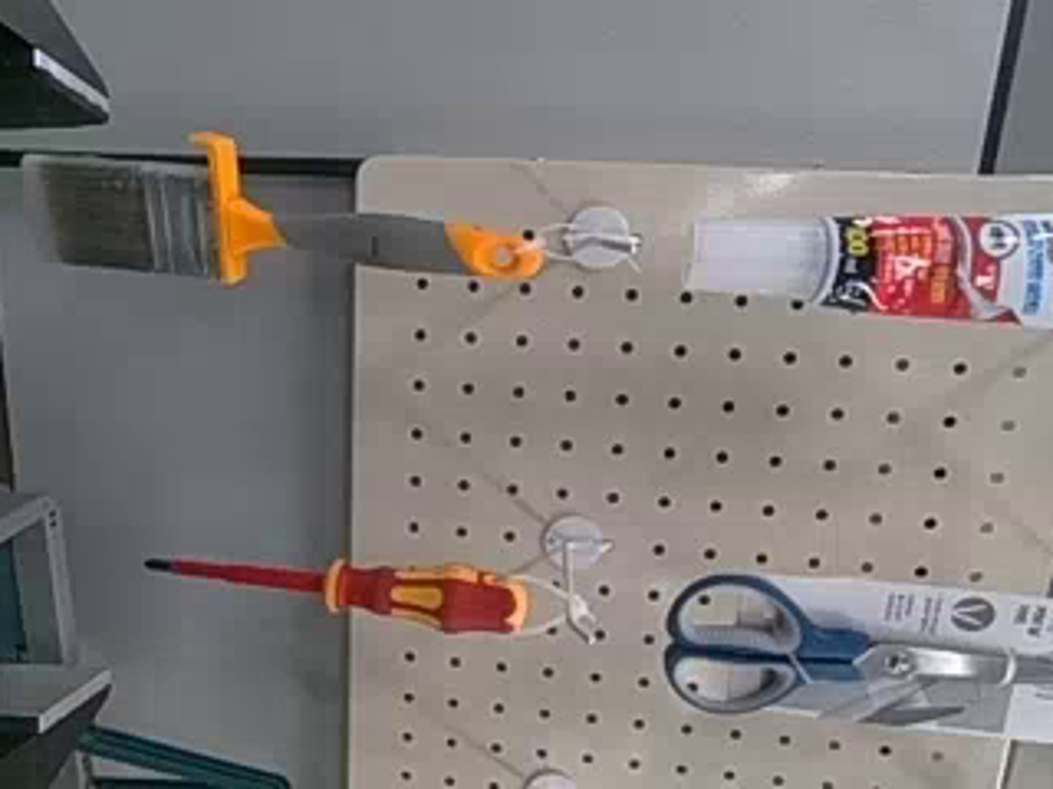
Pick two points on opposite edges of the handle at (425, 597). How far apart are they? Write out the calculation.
True size ≈ 9.8 cm
Edge pixels: (326, 593), (526, 603)
Size in the image = √((526 - 326)² + (603 - 593)²) = 200 px
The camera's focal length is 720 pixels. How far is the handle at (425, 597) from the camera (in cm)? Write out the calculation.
Distance = focal length · true size / size in the image = 720 · 9.8 / 200 = 35.3 cm
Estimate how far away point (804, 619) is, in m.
0.32
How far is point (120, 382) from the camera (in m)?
0.47
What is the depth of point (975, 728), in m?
0.32
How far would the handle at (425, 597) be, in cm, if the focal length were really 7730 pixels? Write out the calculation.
Distance = focal length · true size / size in the image = 7730 · 9.8 / 200 = 378.8 cm
